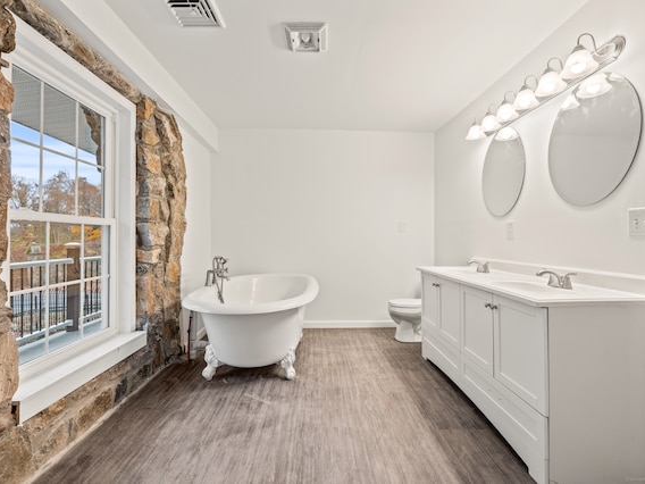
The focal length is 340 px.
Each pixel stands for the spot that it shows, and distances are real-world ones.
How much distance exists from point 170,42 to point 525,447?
2.88 metres

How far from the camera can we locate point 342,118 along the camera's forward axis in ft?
11.2

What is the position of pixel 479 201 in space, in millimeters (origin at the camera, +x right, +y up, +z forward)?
(1349, 346, 2891)

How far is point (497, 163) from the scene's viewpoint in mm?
2589

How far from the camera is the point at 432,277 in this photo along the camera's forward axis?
2.60 metres

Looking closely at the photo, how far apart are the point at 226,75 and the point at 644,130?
247 cm

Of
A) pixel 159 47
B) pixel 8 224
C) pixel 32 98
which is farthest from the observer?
pixel 159 47

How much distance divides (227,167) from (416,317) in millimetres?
2568

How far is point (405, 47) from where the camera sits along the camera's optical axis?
212 centimetres

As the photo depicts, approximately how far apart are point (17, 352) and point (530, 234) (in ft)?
9.03

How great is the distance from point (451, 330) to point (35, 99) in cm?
268

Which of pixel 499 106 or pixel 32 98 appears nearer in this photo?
pixel 32 98

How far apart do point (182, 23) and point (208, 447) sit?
7.37 feet

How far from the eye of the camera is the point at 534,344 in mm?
1427

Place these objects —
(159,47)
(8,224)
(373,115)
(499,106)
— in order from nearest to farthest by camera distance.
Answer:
(8,224) < (159,47) < (499,106) < (373,115)

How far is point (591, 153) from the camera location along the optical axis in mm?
1715

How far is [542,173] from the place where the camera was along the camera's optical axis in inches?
82.5

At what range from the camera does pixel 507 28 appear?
76.3 inches

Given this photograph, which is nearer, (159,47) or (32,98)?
(32,98)

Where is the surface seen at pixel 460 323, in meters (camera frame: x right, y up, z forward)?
(0.87, -0.51, 2.13)

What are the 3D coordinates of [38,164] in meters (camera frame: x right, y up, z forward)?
(-1.38, 0.38, 1.63)

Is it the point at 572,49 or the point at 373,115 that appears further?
the point at 373,115

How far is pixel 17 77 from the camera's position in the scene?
5.03 feet
